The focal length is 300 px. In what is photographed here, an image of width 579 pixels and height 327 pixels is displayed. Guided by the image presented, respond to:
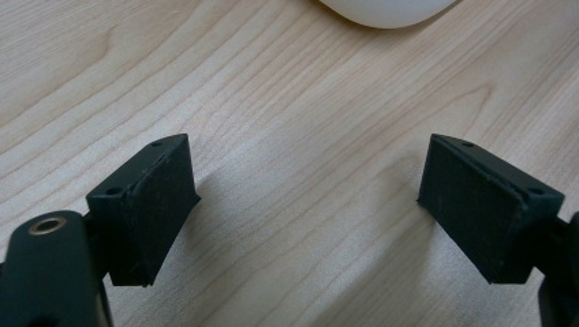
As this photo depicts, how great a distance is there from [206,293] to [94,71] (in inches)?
4.15

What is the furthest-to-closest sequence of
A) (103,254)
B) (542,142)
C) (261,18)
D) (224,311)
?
(261,18) > (542,142) > (224,311) > (103,254)

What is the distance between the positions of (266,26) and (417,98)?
0.075 metres

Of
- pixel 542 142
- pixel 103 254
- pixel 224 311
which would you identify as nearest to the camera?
pixel 103 254

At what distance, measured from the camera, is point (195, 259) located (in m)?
0.098

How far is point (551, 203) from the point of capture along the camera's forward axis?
6.2 centimetres

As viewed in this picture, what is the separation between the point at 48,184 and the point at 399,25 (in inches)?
6.11

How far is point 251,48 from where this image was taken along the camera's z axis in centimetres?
13.2

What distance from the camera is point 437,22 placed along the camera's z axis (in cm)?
14.0

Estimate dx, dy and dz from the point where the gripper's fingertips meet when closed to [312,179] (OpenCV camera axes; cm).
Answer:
(0.3, 1.0, 0.1)

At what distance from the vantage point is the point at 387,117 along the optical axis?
119 mm

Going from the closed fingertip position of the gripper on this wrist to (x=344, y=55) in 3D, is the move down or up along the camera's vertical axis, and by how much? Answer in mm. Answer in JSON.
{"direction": "up", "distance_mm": 44}

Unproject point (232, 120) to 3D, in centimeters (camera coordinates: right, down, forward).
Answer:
(-2.3, -1.7, 11.8)

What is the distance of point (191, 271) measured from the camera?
0.097 metres

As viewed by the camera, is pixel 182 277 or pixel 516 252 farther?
pixel 182 277

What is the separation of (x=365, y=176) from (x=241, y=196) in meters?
0.046

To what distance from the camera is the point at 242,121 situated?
0.387ft

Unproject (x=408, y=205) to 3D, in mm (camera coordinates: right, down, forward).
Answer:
(42, 15, 105)

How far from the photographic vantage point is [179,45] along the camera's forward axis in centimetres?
13.3

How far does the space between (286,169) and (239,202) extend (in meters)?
0.021

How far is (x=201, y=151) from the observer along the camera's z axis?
113 millimetres

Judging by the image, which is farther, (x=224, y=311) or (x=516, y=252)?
(x=224, y=311)

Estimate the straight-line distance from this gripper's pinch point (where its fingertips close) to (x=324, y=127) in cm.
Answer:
1.6

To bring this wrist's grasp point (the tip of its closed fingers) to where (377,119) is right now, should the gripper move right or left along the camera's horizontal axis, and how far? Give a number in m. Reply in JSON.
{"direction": "right", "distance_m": 0.031}

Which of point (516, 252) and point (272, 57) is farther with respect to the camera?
point (272, 57)

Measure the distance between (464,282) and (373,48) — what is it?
0.329 feet

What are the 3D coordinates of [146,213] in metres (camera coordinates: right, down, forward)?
(-0.033, 0.012, 0.069)
